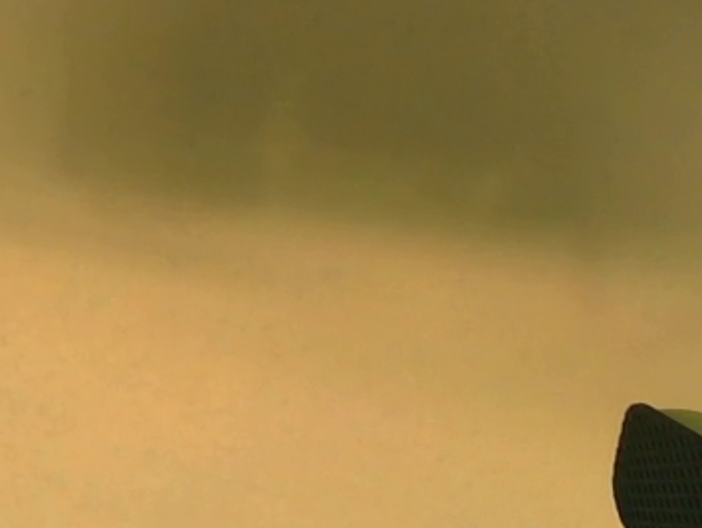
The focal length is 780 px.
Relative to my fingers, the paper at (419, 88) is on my right.
